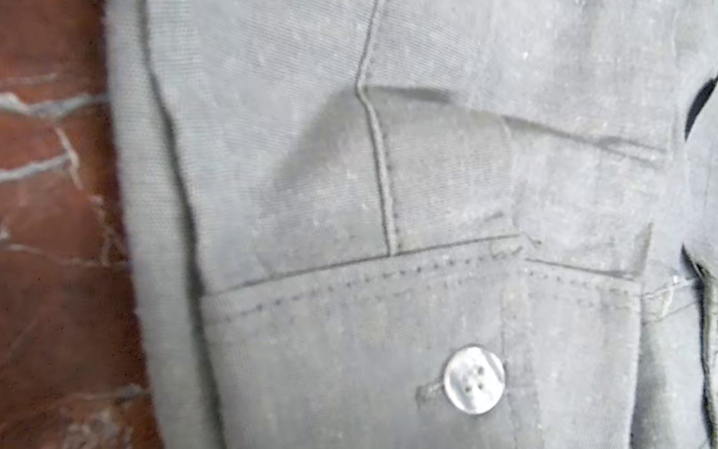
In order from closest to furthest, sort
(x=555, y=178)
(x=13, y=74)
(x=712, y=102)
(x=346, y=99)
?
(x=13, y=74), (x=346, y=99), (x=555, y=178), (x=712, y=102)

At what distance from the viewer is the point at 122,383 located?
88 millimetres

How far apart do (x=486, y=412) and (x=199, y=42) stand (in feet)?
0.25

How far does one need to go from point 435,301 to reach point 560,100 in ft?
0.20

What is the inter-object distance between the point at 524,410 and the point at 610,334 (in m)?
0.03

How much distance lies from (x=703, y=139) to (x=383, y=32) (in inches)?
4.87

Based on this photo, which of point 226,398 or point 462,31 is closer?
point 226,398

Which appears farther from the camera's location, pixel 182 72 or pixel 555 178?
pixel 555 178

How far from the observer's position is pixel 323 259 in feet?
0.30

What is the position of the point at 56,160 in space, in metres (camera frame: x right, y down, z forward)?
(-0.041, -0.008, 0.083)

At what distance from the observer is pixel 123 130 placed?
0.09m

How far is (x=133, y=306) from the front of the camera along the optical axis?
0.09m

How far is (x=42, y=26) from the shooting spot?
0.08 meters

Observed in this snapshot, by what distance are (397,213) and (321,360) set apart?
0.088 feet

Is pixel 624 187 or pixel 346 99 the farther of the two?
pixel 624 187

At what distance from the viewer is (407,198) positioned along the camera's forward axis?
10.0 cm

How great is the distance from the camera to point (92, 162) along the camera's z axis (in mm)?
86

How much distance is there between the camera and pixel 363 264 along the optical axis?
9.5cm

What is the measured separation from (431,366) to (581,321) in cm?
4.4

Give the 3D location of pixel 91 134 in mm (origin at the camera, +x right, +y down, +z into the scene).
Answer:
(-37, -11, 86)

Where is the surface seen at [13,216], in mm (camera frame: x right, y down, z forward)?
(-46, 0, 81)

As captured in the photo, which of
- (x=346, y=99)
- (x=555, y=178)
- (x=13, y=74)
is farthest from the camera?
(x=555, y=178)

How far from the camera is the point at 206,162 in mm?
88
